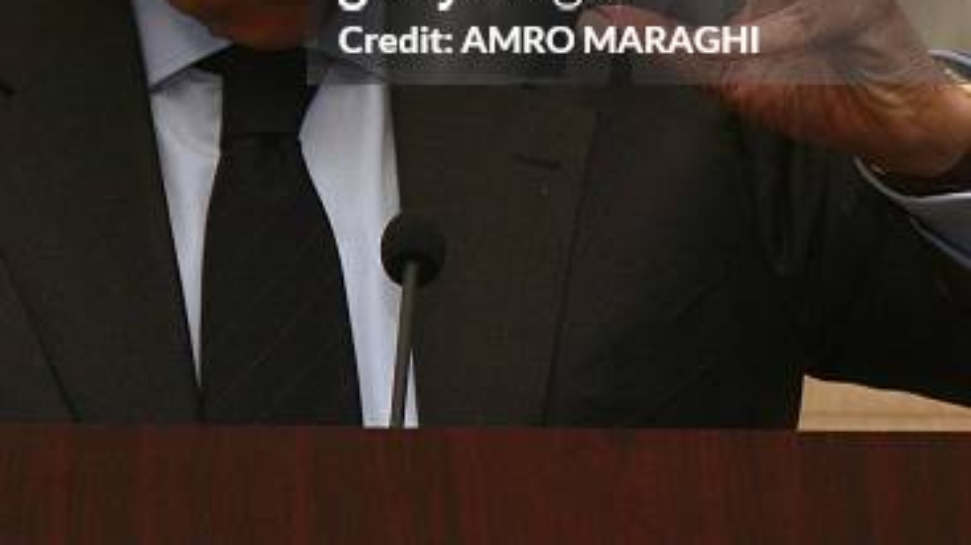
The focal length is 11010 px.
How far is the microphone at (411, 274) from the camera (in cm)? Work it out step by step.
Opposite edges: (403, 212), (403, 428)
True size parallel to the image plane ≈ 7.4 cm
Size in pixels = 428 - 212 = 216 px
Distance = focal length * true size / size in pixels = 11010 * 7.4 / 216 = 377.2 cm
